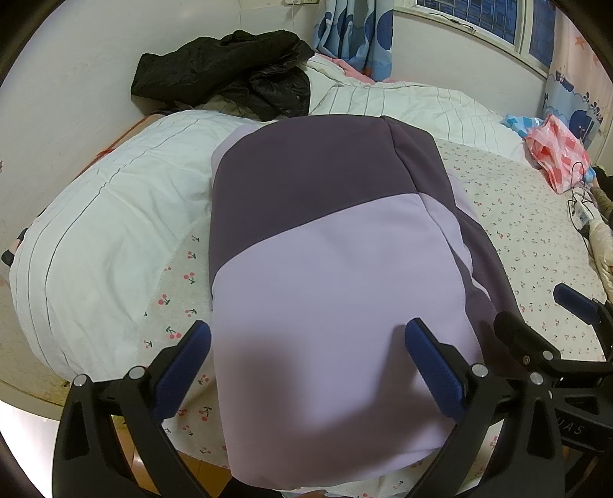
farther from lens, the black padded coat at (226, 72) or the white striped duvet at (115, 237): black padded coat
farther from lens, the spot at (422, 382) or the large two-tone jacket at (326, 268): large two-tone jacket at (326, 268)
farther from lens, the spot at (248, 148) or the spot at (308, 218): spot at (248, 148)
